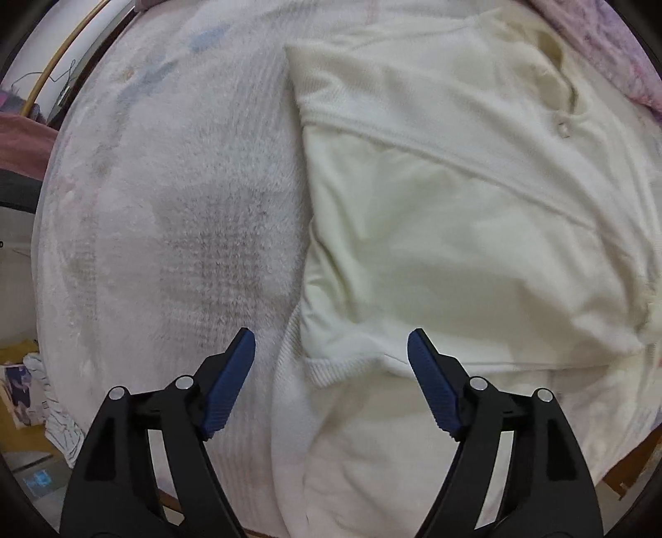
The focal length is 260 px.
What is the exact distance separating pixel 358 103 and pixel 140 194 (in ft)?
0.701

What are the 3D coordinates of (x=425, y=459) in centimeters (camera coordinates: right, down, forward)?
(7.7, 15.4, 15.6)

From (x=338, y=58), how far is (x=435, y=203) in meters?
0.153

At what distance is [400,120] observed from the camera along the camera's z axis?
16.0 cm

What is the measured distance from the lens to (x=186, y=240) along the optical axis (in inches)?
7.19

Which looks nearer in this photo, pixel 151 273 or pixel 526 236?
pixel 526 236

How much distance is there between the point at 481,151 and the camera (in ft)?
0.500

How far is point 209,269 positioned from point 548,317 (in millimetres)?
268

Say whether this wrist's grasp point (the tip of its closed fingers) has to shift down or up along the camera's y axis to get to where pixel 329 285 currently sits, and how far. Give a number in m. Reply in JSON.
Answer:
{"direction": "up", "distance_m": 0.026}

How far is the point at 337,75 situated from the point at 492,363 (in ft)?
0.838

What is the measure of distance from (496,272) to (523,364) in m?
0.082

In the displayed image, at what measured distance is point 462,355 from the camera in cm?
15.8

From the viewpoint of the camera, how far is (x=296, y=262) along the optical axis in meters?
0.169

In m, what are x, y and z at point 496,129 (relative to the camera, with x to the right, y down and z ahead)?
(0.133, -0.114, 0.151)

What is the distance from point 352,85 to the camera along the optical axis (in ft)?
0.532

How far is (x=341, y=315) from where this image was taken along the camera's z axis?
6.28 inches

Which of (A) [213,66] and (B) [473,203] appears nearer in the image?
(B) [473,203]

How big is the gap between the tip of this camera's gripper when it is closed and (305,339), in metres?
0.027

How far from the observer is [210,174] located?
18.0 cm

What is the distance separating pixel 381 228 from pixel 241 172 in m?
0.113

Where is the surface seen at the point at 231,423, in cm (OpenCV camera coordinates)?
(-8.8, 13.4, 18.3)

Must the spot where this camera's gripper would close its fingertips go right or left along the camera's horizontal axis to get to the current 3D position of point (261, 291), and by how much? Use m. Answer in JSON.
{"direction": "left", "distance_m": 0.048}

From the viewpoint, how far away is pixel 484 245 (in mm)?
153

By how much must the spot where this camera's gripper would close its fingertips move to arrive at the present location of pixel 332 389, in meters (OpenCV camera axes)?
(0.001, 0.046, 0.030)

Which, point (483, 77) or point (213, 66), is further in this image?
point (213, 66)
